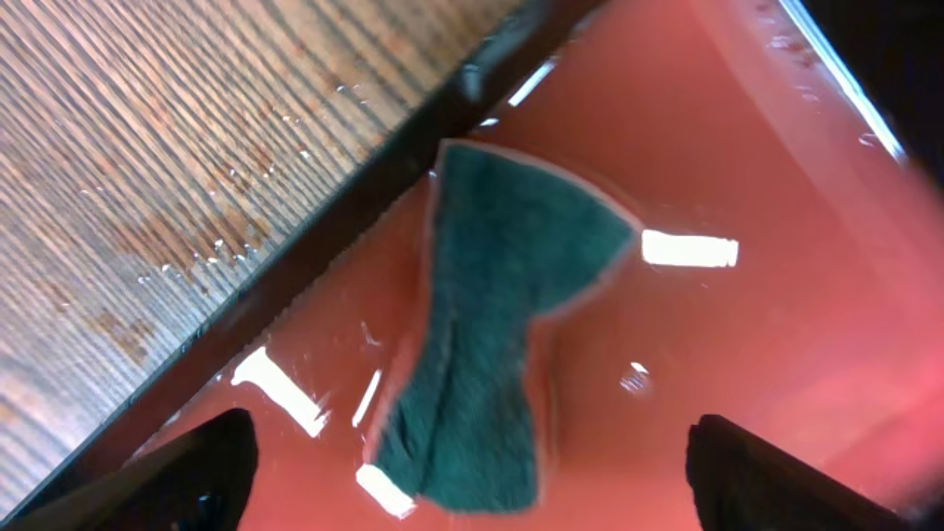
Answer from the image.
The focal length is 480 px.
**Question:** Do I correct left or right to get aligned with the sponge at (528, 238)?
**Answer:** Right.

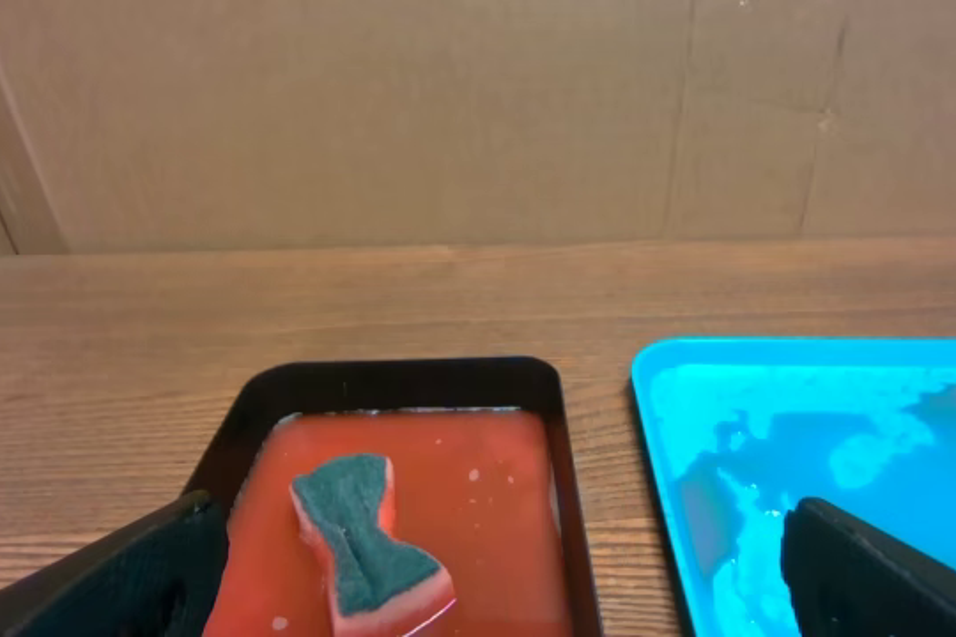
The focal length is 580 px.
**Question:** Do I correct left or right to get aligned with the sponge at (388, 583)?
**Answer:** Left.

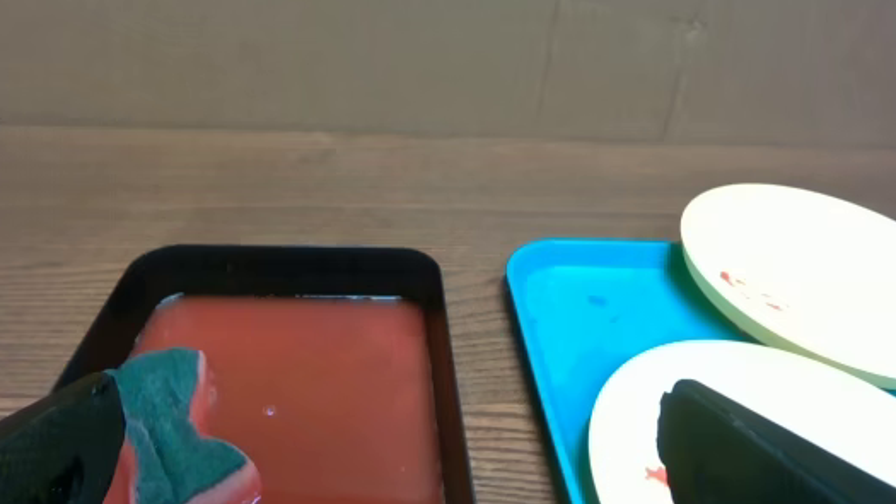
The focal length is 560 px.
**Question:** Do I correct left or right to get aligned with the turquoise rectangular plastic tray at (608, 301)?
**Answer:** Right.

